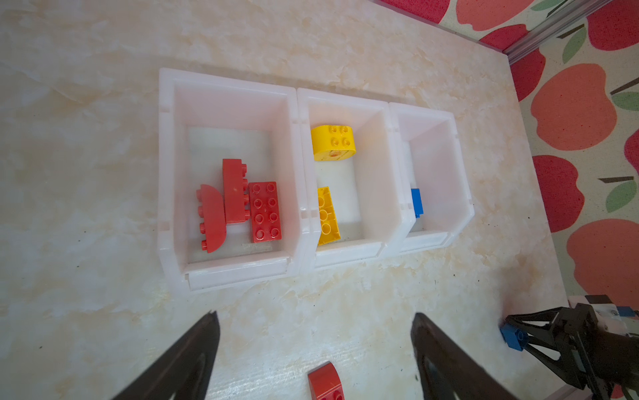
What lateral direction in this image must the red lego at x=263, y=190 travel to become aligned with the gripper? right
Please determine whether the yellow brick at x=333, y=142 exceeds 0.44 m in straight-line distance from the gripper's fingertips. no
